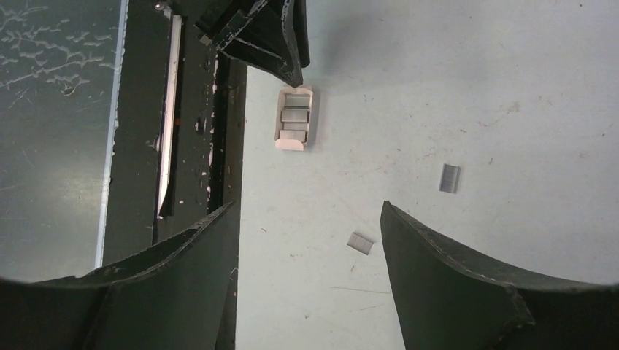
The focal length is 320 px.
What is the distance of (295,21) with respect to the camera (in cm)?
26.6

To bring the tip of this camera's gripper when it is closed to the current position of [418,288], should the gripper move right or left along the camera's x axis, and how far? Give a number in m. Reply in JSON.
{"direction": "right", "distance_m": 0.035}

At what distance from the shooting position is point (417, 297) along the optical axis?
3.89 inches

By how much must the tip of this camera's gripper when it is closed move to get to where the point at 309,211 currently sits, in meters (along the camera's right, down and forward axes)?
(-0.001, 0.020, 0.163)

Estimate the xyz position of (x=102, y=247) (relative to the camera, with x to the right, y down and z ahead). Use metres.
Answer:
(-0.228, 0.079, 0.340)

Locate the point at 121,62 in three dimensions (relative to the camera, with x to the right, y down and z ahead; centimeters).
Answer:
(-22.4, -13.2, 36.6)

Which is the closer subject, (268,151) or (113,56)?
(268,151)

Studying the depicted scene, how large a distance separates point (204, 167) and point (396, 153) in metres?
0.199

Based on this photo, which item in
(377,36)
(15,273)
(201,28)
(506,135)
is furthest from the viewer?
(15,273)

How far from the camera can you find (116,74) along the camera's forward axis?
36.5 cm

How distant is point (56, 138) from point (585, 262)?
55.9 cm

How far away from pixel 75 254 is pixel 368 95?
362 millimetres

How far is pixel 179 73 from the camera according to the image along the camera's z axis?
0.357 meters

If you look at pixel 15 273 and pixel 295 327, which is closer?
pixel 295 327

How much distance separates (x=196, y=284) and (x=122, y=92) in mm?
349

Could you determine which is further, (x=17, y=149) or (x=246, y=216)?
(x=17, y=149)

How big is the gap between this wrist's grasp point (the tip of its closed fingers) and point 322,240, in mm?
165

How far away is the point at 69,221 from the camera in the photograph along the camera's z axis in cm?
35.1

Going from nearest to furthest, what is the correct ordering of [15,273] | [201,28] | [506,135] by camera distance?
[201,28] < [506,135] < [15,273]

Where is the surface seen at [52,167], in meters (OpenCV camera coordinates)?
(-0.303, -0.009, 0.364)

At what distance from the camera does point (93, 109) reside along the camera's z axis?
0.364 metres

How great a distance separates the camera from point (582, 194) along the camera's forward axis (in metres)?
0.276

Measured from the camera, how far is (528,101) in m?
0.293

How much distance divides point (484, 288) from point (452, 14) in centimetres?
33.2

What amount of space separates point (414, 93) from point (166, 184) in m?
0.274

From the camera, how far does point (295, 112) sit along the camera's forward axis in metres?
0.325

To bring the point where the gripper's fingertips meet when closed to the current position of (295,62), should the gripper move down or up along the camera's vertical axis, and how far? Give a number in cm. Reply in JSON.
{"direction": "up", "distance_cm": 11.5}
